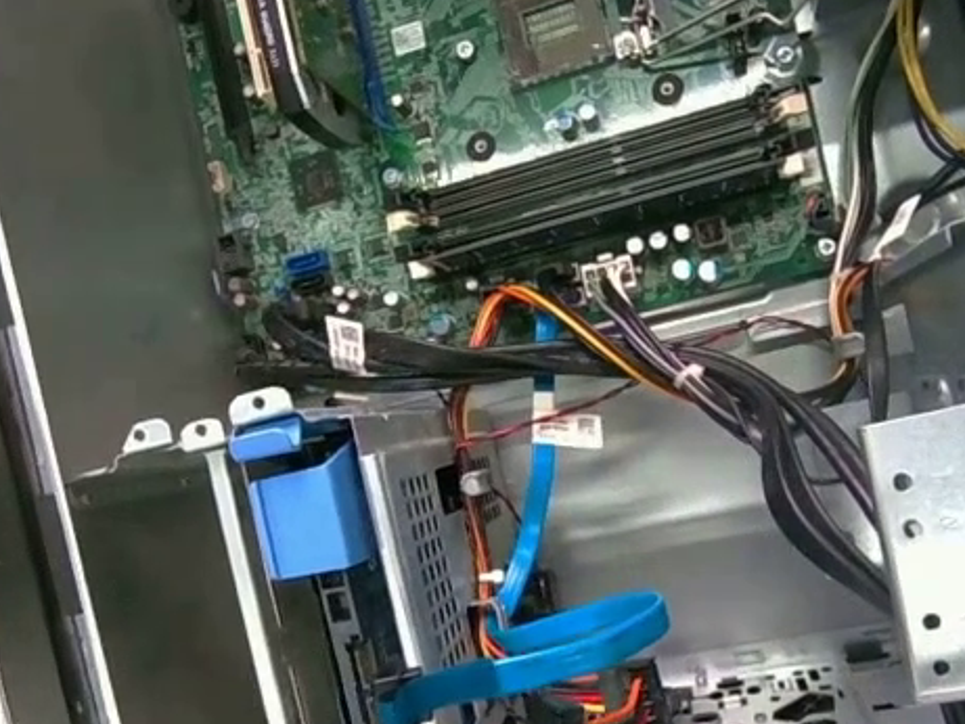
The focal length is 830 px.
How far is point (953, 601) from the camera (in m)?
0.172
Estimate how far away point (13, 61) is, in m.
0.247
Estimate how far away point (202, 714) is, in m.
0.276
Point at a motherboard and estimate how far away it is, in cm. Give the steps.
Pixel: (442, 122)
Endpoints: (206, 143), (813, 143)
Apparent span = 813 - 206 = 607 px
Physical span: about 25.0 cm
Distance = focal length * physical span / apparent span = 830 * 25.0 / 607 = 34.2 cm
